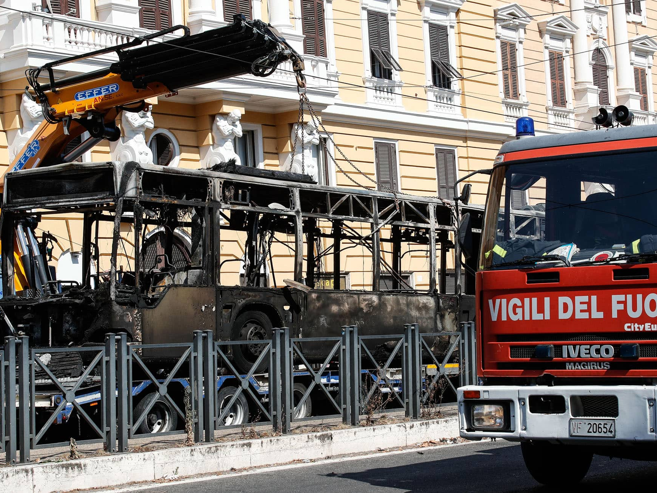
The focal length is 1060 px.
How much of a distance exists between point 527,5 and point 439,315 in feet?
58.9

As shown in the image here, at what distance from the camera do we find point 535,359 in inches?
312

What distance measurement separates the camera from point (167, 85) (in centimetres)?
1536

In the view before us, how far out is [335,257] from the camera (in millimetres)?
17875

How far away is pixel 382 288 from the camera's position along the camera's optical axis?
1779 cm

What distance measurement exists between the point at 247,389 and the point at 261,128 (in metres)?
14.6

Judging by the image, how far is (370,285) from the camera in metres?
19.3

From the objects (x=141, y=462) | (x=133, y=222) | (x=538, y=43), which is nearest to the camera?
(x=141, y=462)

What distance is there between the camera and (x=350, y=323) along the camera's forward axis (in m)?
15.8

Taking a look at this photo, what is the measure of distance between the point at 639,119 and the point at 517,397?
29514mm

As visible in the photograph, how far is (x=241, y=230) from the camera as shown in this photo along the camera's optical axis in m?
15.6

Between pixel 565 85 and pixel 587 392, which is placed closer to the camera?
pixel 587 392

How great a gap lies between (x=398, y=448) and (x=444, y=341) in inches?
142

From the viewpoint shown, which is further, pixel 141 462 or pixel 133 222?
pixel 133 222

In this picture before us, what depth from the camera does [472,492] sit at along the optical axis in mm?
8792

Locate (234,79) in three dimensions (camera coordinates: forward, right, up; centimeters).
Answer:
(2320, -204, 364)

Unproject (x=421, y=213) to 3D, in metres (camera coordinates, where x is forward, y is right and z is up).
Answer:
(17.53, 1.53, 0.54)

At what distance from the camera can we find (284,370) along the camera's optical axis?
1144 cm

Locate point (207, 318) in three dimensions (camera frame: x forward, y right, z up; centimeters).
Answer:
(1372, -156, -92)

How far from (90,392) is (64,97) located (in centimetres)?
621

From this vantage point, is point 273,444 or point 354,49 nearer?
point 273,444

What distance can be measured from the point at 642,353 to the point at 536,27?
88.9ft

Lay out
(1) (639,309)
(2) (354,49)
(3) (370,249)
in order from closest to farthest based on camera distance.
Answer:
(1) (639,309) < (3) (370,249) < (2) (354,49)
